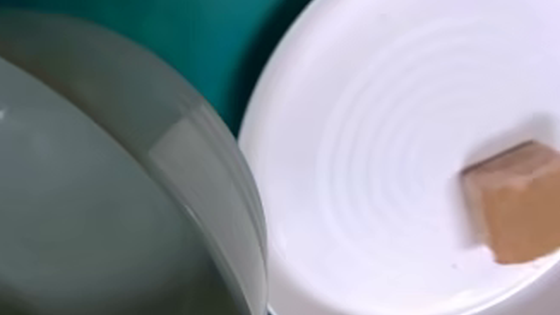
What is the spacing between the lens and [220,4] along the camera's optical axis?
0.613 feet

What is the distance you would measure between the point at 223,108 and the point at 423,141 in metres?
0.081

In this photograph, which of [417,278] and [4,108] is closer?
[4,108]

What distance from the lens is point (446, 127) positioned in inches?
8.74

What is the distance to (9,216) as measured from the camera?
151mm

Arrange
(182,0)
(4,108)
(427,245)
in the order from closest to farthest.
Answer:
(4,108), (182,0), (427,245)

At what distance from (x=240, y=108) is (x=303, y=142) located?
0.088 ft

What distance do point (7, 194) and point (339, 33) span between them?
11.8 cm

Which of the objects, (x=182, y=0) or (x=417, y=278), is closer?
(x=182, y=0)

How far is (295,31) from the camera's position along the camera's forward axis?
179mm

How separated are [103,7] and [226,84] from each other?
4.8 cm

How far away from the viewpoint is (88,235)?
15.8 centimetres

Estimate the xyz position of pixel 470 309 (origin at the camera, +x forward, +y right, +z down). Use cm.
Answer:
(25.7, 8.7, 6.9)

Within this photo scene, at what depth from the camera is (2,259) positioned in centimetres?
15.4

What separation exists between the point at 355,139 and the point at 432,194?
0.044 metres

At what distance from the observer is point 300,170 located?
0.695 ft

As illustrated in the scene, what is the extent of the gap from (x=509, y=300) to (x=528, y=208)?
62mm

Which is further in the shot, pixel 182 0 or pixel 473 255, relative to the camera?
pixel 473 255

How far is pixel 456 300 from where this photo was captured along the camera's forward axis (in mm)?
255

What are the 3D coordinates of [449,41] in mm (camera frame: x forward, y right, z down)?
(208, 62, -43)

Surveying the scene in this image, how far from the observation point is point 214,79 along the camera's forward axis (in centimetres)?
19.6

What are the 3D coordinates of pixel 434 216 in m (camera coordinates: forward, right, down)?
(0.235, 0.064, 0.025)

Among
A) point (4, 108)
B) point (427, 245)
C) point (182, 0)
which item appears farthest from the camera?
point (427, 245)
